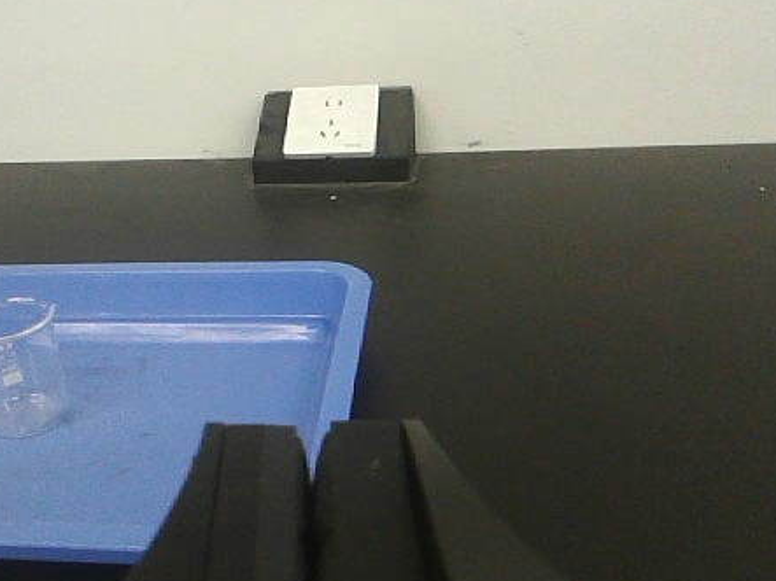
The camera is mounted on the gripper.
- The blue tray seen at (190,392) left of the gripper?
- Yep.
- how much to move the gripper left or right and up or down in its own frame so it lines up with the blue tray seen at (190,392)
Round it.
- Left: 6 centimeters, then down: 17 centimeters.
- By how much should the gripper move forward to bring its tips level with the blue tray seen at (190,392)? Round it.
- 31 centimeters.
